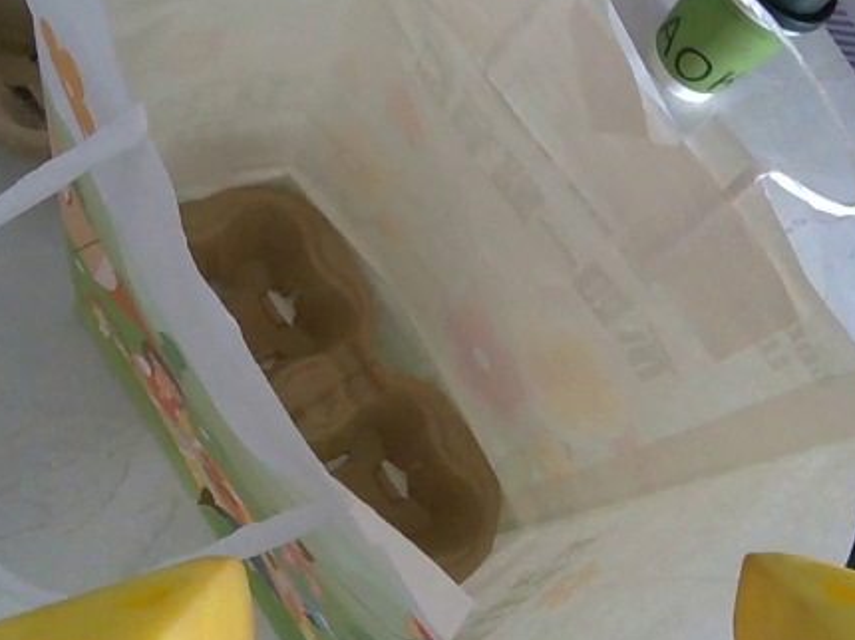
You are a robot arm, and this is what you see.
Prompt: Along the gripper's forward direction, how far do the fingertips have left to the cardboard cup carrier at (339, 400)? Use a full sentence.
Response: The cardboard cup carrier at (339, 400) lies ahead of the gripper tips, along the gripper axis, by 23.7 cm.

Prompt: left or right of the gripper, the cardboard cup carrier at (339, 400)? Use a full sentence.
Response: To center on the cardboard cup carrier at (339, 400), the arm must translate left.

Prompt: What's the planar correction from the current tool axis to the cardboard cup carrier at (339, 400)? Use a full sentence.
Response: To center the cardboard cup carrier at (339, 400) on the tool axis, the gripper moves 6.8 cm left and 12.6 cm down.

